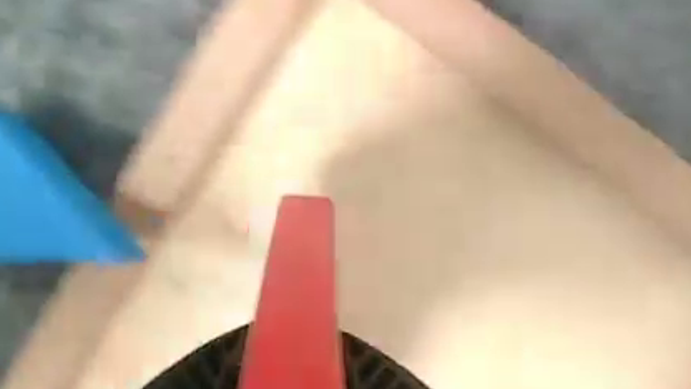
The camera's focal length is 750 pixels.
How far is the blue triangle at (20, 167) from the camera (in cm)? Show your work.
Real span ≈ 2.5 cm
Edges: (20, 115), (20, 263)
Span in the image = 263 - 115 = 148 px
Distance = focal length · real span / span in the image = 750 · 2.5 / 148 = 12.7 cm
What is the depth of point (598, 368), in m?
0.143
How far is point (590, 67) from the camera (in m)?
0.124
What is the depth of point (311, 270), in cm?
11.3
